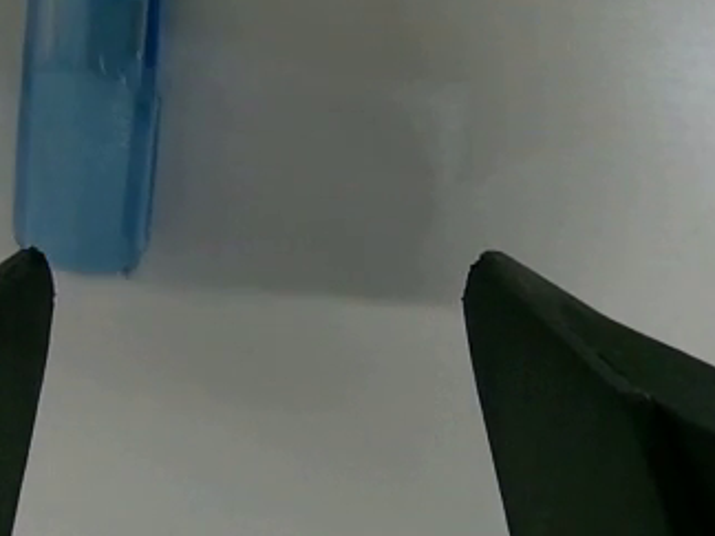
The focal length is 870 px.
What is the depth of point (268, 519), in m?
0.231
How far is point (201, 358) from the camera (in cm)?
20.0
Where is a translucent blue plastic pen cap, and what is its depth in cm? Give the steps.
Location: (87, 65)
Endpoints: (23, 55), (158, 61)
Span in pixels = √((158 − 23)² + (61 − 55)²) = 135 px
Real span ≈ 2.3 cm
Depth = focal length × real span / span in pixels = 870 × 2.3 / 135 = 14.8 cm
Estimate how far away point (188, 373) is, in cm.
20.4
